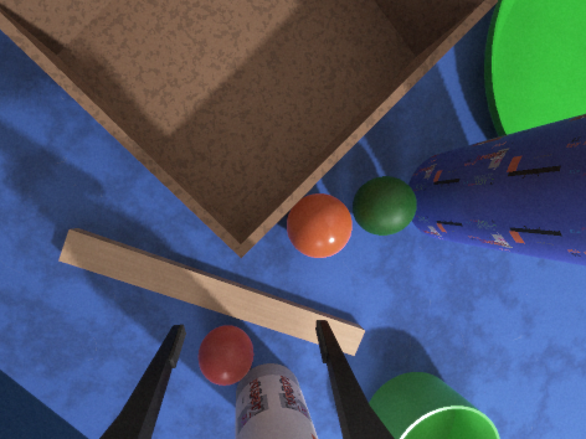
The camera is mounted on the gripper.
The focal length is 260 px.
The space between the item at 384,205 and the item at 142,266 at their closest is 7.4 centimetres.
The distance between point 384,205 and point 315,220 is 4.8 centimetres.
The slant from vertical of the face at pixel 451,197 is 1°.
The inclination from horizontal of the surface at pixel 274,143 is 0°.
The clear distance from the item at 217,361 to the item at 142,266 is 0.6 centimetres.
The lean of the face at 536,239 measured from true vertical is 1°.
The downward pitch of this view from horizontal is 77°.
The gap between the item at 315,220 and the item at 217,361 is 7.2 centimetres.
